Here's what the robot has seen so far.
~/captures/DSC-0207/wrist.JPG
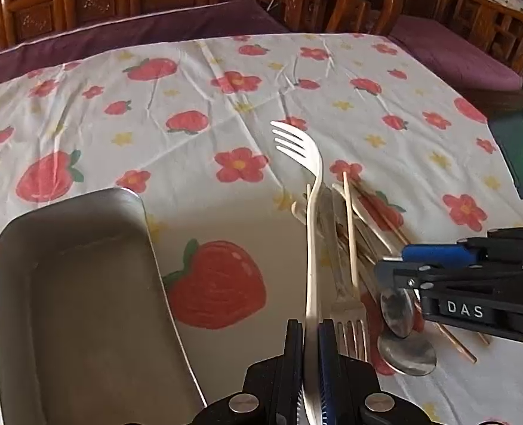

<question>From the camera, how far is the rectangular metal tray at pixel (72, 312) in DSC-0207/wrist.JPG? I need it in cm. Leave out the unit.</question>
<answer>24.7</answer>
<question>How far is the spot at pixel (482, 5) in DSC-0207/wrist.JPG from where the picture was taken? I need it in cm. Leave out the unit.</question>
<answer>107.7</answer>
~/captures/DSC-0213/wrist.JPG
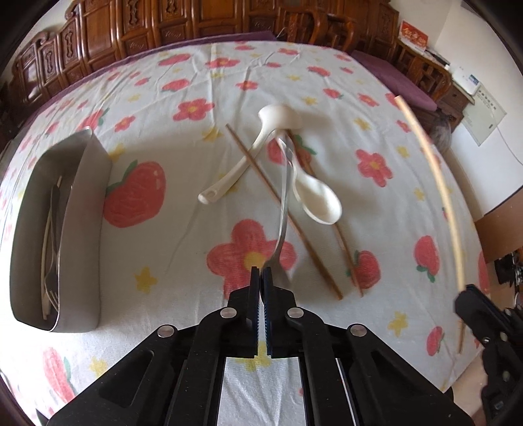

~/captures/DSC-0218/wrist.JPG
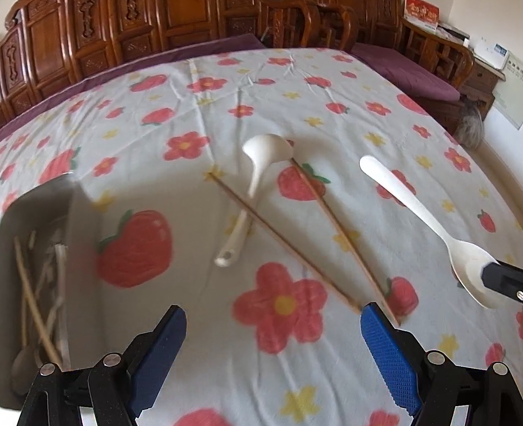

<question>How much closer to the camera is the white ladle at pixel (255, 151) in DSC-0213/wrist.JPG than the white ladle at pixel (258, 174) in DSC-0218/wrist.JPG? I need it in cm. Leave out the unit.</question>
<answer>4.6</answer>
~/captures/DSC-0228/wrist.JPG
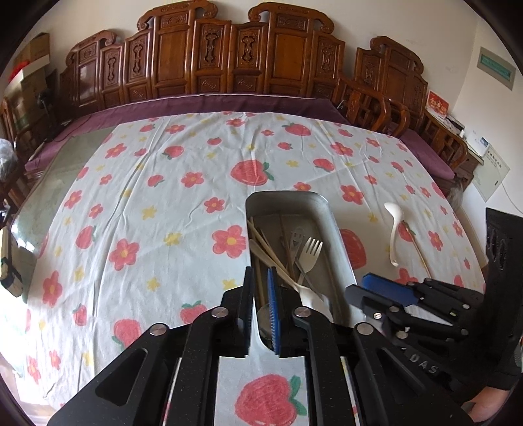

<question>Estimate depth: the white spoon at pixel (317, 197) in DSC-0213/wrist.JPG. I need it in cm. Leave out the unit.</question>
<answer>17.9</answer>
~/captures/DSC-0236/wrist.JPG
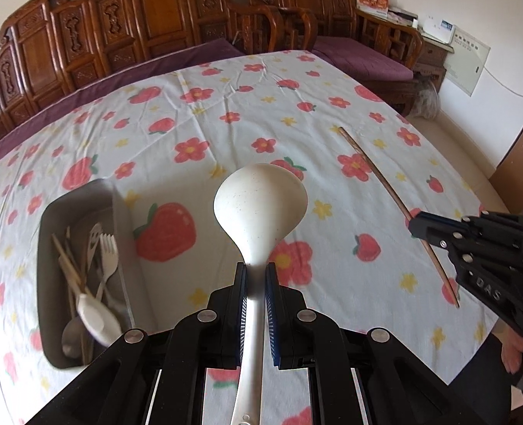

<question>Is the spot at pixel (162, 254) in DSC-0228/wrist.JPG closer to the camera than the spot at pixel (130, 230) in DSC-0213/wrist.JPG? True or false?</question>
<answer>false</answer>
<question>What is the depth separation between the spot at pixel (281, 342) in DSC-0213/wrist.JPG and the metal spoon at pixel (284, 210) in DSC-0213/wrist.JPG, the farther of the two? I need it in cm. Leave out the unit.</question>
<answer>10.9</answer>
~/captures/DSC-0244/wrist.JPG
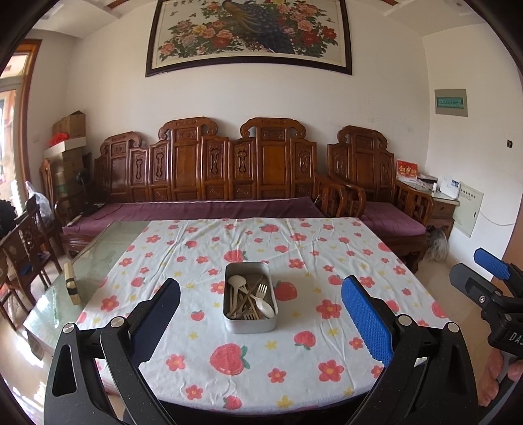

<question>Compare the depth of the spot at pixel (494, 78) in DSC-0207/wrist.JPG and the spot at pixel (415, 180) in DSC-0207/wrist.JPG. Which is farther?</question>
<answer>spot at pixel (494, 78) in DSC-0207/wrist.JPG</answer>
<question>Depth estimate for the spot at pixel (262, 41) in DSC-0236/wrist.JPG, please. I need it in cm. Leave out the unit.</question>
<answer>70.7</answer>
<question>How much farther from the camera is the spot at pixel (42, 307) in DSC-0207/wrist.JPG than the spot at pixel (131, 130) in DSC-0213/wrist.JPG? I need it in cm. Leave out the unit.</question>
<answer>3.7</answer>
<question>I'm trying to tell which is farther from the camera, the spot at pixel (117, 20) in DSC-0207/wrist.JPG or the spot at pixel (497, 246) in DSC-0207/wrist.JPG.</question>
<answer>spot at pixel (117, 20) in DSC-0207/wrist.JPG</answer>
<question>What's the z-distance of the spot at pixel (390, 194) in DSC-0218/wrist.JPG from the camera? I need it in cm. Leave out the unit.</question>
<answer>24.4</answer>
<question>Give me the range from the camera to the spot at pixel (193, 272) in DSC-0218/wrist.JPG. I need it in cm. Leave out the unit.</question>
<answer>19.1</answer>
